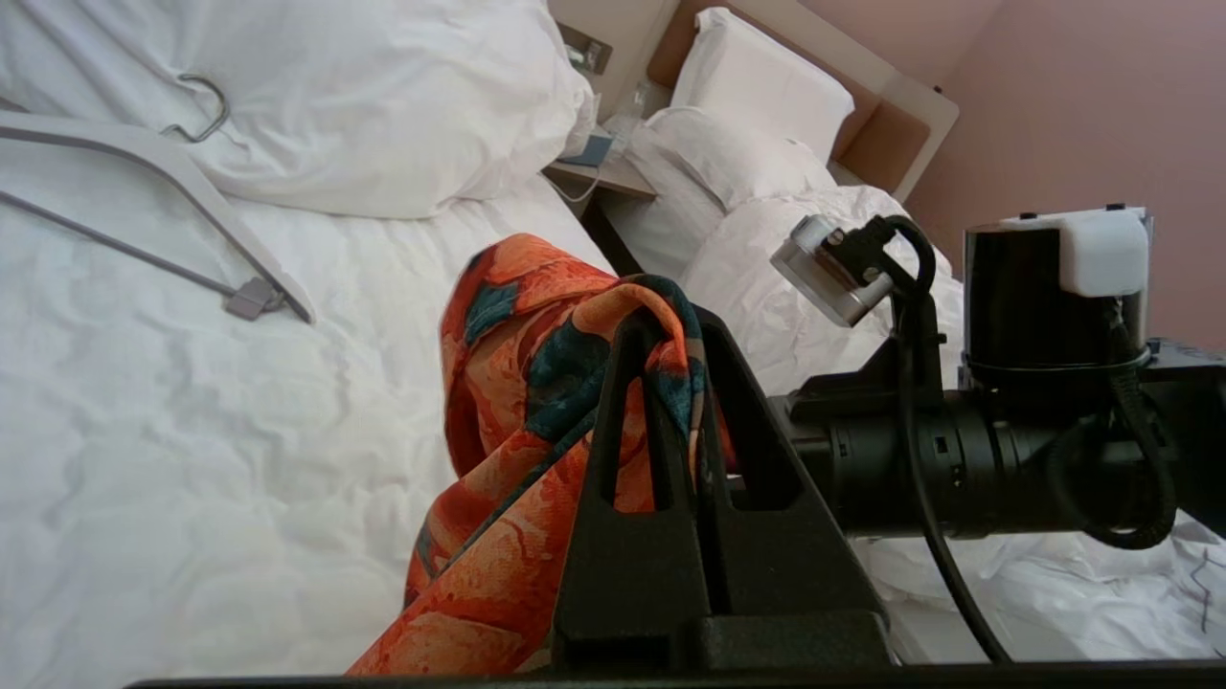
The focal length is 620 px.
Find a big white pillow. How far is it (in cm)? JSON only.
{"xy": [384, 105], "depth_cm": 80.1}
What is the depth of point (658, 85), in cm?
188.0
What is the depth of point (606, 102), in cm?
186.8
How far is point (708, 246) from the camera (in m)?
1.351
